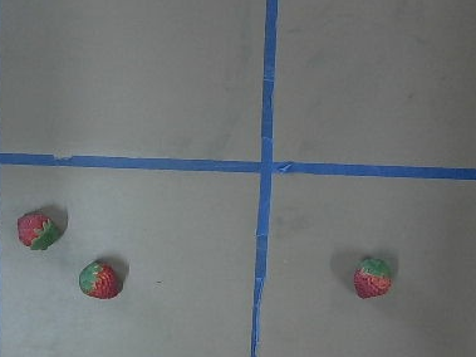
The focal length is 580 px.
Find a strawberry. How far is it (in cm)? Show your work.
Pixel: (99, 282)
Edge pixels: (79, 280), (117, 280)
Apparent span = 117 - 79 = 38 px
Real span ≈ 3.2 cm
Depth = focal length * real span / apparent span = 580 * 3.2 / 38 = 48.8 cm
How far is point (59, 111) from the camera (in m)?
0.516
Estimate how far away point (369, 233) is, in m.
0.526
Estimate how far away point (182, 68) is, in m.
0.510
